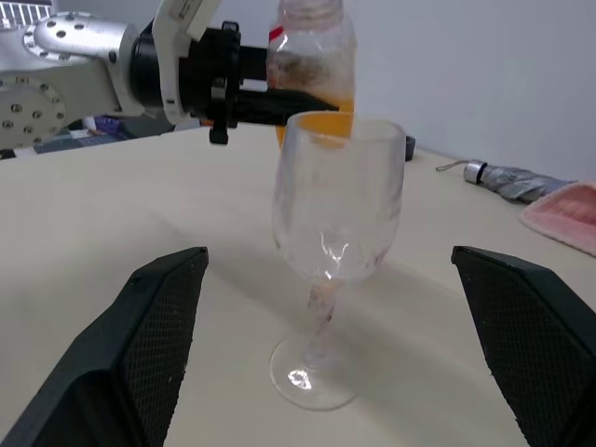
range to the point at 411,336: 29.7cm.
depth to the point at 562,212: 49.0cm.
nearest to cam (the point at 525,358|the point at 309,60): The point at 525,358.
Euclidean the point at 411,336–the point at 366,371: 5.5cm.
distance from the point at 525,358 to the point at 309,60: 21.9cm.
measured depth of the point at 517,302: 7.5cm.
distance from the point at 20,63 to the point at 517,302: 29.8cm.
